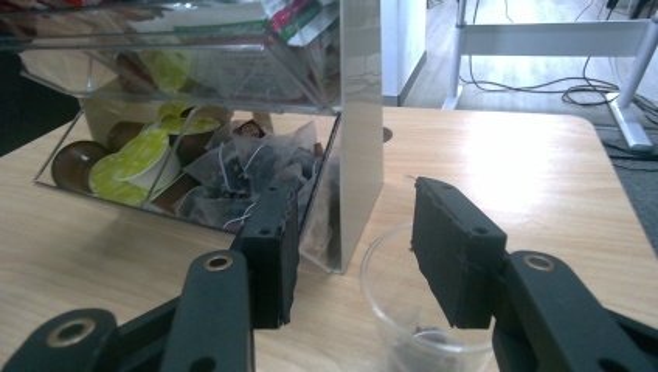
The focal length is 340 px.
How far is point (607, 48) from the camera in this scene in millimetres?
1403

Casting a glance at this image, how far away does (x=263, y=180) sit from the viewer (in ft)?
0.892

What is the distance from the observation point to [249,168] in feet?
0.903

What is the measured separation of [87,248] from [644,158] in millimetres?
1723

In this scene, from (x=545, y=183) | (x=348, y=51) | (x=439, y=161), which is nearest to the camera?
(x=348, y=51)

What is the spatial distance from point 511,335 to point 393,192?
0.905ft

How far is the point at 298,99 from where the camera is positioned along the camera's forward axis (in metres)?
0.211

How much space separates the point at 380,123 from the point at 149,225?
0.253 m

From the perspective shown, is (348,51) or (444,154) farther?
(444,154)

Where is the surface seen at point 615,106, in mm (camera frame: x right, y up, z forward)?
(1278, 354, 1491)

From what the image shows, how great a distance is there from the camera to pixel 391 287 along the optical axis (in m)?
0.179

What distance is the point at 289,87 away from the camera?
0.200 m

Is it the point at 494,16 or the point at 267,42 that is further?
the point at 494,16

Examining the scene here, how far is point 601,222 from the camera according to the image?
27.8cm

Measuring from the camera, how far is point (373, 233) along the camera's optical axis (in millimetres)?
300

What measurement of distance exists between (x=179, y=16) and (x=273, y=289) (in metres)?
0.163

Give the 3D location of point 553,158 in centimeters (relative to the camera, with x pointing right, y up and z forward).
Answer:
(23.6, 2.8, 35.2)
